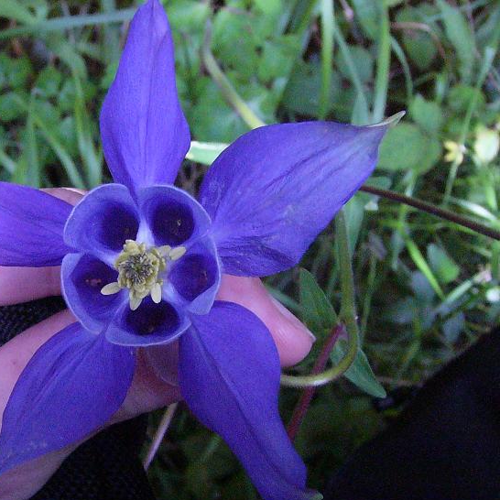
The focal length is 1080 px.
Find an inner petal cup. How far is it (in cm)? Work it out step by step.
Location: (146, 324)
Opposite edges: (106, 331), (189, 318)
Size in the image = sqrt((189 - 106)^2 + (331 - 318)^2) = 84 px
Actual size: about 1.1 cm
Depth = focal length * actual size / size in the image = 1080 * 1.1 / 84 = 14.1 cm
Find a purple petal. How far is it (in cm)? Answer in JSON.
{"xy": [242, 396], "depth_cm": 13.5}
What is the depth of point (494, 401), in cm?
18.8
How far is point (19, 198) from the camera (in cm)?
13.7
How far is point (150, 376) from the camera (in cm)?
15.4
